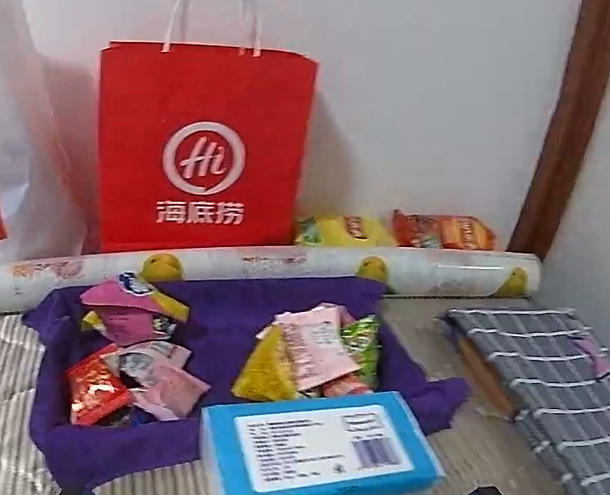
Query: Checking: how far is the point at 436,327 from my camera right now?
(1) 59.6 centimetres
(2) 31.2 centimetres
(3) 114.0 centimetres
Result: 1
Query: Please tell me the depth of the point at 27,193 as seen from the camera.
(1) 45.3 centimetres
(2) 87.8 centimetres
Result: 1
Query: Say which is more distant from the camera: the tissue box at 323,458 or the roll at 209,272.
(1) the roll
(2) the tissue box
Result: 1
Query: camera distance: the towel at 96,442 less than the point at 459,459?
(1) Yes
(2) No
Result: 1
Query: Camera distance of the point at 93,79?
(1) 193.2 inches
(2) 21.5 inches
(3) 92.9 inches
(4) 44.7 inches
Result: 2
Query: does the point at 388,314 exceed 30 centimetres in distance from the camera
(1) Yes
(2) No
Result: 1
